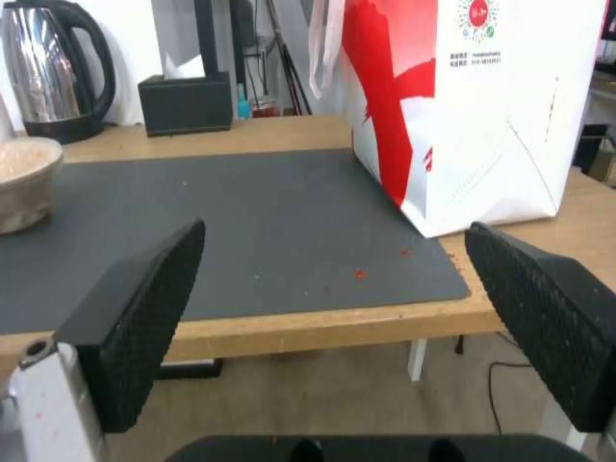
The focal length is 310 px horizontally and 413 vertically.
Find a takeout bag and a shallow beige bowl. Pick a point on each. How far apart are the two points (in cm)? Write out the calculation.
Takeout bag: at (475, 110), depth ≈ 35.1 cm
Shallow beige bowl: at (22, 182), depth ≈ 37.9 cm
Offset in the image plane ≈ 54.4 cm
Depth offset = 37.9 − 35.1 = 2.8 cm
Distance = √(offset in the image plane² + depth offset²) = √(54.4² + 2.8²) = 54.5 cm
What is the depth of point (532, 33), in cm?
33.4
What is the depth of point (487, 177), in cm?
37.4
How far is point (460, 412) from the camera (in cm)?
115.2
